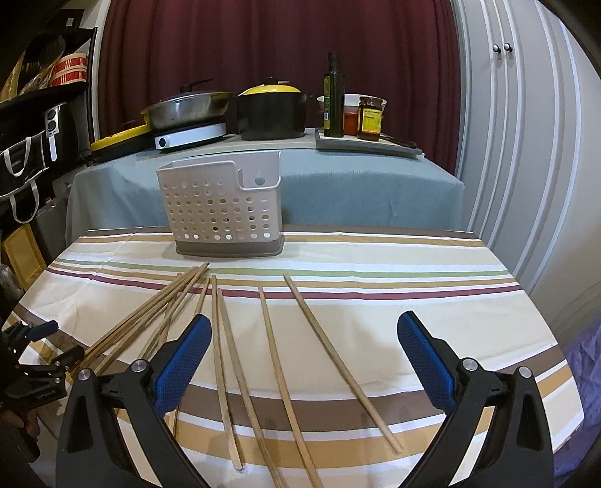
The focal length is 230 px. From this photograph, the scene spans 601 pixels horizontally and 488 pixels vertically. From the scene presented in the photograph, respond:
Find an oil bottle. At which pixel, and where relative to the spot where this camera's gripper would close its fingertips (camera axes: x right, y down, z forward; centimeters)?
(333,98), offset (7.9, -45.9, 39.1)

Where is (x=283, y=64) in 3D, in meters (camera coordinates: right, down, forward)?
(-0.089, -0.794, 0.726)

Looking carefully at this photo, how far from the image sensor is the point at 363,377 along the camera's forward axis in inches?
7.21

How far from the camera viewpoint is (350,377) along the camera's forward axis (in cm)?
18.3

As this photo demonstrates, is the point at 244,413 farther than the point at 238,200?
No

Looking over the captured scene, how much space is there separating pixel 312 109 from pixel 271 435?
1.045 m

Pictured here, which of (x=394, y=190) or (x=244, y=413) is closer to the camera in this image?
(x=244, y=413)

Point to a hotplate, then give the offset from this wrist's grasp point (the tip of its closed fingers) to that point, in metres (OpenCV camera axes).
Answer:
(191, 135), offset (-0.333, -0.386, 0.429)

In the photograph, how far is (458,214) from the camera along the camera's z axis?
496 millimetres

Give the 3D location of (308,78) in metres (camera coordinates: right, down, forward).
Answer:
(0.017, -0.738, 0.766)

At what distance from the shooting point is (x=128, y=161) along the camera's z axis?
0.545m

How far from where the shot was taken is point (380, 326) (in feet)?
0.760

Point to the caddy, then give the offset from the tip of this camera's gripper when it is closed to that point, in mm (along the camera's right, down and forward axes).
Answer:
(222, 210), offset (-115, -96, 175)

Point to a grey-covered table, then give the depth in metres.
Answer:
(338, 180), 0.488 metres

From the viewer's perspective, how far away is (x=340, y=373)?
0.188 meters

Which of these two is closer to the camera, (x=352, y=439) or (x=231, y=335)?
(x=352, y=439)

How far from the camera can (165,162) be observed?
0.533 metres

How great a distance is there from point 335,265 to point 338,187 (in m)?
0.240

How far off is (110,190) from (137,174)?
5.22 inches

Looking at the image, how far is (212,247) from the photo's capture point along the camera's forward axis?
1.116ft

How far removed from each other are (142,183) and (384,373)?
69.1cm
